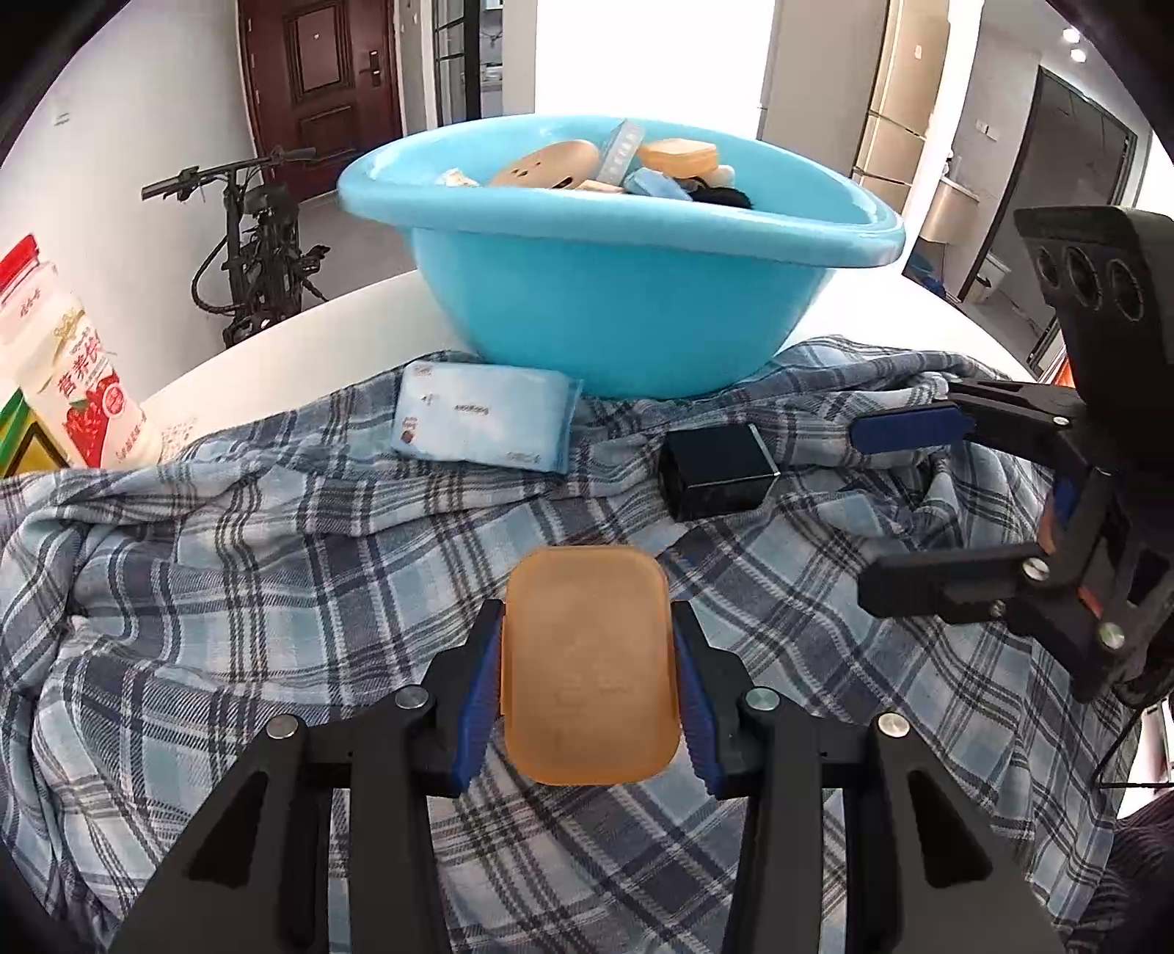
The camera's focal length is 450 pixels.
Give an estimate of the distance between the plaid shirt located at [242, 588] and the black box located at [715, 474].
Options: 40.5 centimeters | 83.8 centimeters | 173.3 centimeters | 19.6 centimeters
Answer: 19.6 centimeters
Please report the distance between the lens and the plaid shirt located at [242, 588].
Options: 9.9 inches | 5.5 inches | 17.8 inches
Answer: 5.5 inches
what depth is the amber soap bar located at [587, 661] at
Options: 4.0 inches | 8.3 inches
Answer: 4.0 inches
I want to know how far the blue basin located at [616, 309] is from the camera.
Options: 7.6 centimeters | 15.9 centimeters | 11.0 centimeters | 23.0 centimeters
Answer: 15.9 centimeters
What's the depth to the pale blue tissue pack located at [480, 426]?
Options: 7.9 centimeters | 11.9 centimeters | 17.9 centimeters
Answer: 17.9 centimeters
